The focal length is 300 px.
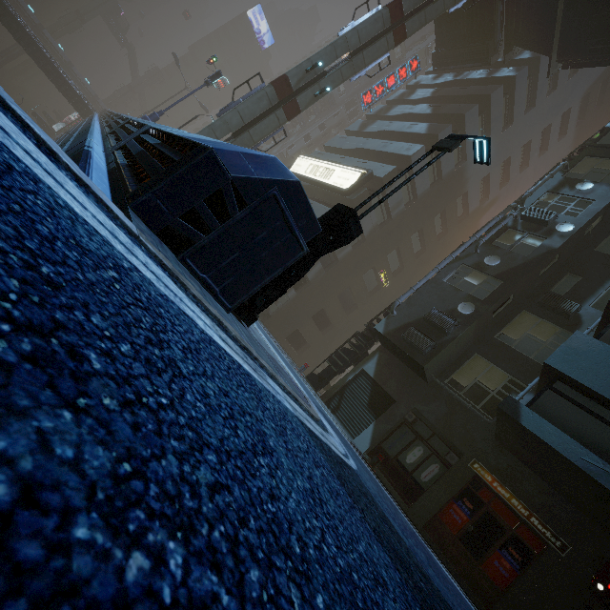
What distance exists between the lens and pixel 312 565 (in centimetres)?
109

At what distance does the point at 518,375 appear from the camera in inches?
469

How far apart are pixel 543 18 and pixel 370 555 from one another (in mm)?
31865

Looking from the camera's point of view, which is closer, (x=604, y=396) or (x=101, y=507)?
(x=101, y=507)

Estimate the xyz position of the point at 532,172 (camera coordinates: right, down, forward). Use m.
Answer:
(24.80, -14.51, 33.28)

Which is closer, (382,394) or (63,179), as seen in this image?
(63,179)

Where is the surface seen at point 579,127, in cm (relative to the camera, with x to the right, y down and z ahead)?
(3046, -1969, 3378)

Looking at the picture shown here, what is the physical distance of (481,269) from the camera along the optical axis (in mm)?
13922

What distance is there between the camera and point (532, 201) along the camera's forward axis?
15281mm

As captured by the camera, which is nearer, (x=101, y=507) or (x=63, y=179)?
(x=101, y=507)

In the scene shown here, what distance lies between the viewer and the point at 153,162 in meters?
4.50

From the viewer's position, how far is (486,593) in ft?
28.9

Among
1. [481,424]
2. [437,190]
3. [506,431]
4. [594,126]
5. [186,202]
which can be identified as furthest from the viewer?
[594,126]

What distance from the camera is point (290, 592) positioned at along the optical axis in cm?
85

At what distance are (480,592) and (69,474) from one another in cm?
1284

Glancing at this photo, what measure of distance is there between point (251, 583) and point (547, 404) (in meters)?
10.9

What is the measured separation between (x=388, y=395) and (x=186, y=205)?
12.3 metres

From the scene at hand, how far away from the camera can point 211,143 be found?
4.80 metres

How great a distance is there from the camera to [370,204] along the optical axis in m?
24.2

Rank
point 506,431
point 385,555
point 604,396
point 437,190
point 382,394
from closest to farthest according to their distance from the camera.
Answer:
1. point 385,555
2. point 604,396
3. point 506,431
4. point 382,394
5. point 437,190

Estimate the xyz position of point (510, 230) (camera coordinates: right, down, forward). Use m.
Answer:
(9.98, -3.64, 14.82)

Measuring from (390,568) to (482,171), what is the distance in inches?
1367

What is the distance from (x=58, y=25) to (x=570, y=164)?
3773 inches
